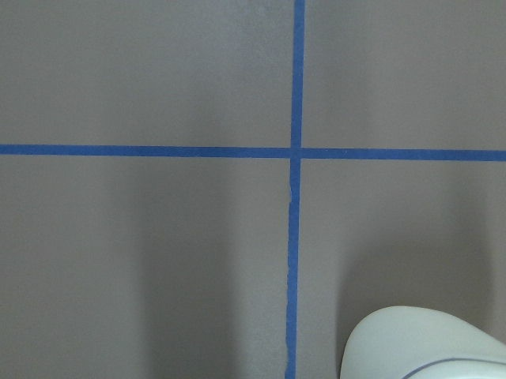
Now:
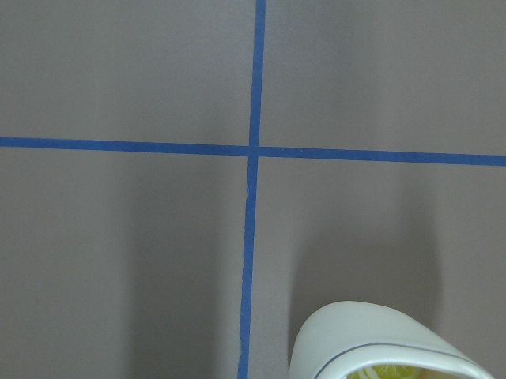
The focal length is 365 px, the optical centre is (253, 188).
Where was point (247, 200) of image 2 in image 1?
[290, 203]
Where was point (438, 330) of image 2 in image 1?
[490, 333]
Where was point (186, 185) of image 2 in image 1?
[226, 189]
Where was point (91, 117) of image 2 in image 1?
[125, 121]
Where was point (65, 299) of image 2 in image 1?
[105, 310]
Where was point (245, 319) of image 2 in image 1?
[291, 326]
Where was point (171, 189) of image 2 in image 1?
[211, 194]
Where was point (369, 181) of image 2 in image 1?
[417, 182]
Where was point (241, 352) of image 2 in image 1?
[288, 360]
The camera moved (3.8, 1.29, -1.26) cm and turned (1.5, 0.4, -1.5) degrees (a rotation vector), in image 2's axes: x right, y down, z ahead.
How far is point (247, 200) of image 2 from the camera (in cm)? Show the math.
Match in image 1: (290, 203)
Lens distortion: small
Corrected for the turn = (290, 203) rotated by (-1.5, -0.4, 1.5) degrees = (287, 214)
Disparity in x = 287 - 247 = 40 px
Pixels from centre = 287 - 253 = 34 px
Depth = (focal length * move right - pixels from centre * move ahead) / disparity = (365 * 3.8 - 34 * (-1.26)) / 40 = (1387 - (-42.84)) / 40 = 1429.84 / 40 = 35.7 cm
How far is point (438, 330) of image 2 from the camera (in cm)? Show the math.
Match in image 1: (490, 333)
Lens distortion: small
Corrected for the turn = (490, 333) rotated by (-1.5, -0.4, 1.5) degrees = (485, 350)
Disparity in x = 485 - 438 = 47 px
Pixels from centre = 485 - 253 = 232 px
Depth = (focal length * move right - pixels from centre * move ahead) / disparity = (365 * 3.8 - 232 * (-1.26)) / 47 = (1387 - (-292.32)) / 47 = 1679.32 / 47 = 35.7 cm
